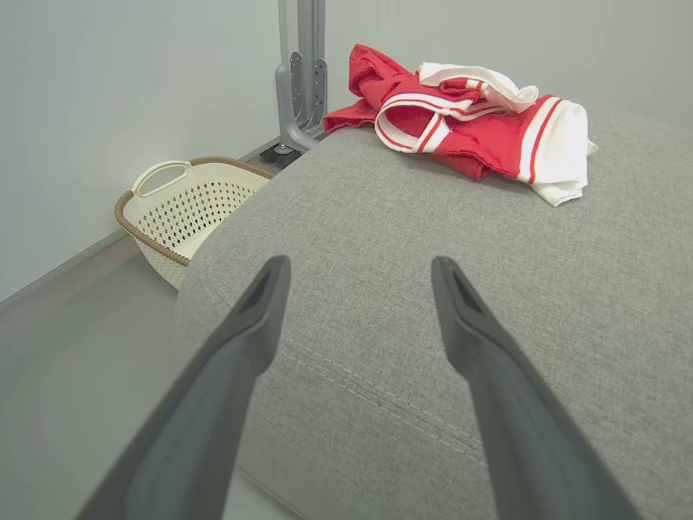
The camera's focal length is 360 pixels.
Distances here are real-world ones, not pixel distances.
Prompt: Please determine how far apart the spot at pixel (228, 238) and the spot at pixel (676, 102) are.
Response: around 82.0 cm

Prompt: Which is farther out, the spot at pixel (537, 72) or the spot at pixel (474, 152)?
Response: the spot at pixel (537, 72)

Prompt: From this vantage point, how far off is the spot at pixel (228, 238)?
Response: around 25.4 cm

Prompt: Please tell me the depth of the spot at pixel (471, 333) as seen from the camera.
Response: around 7.7 cm

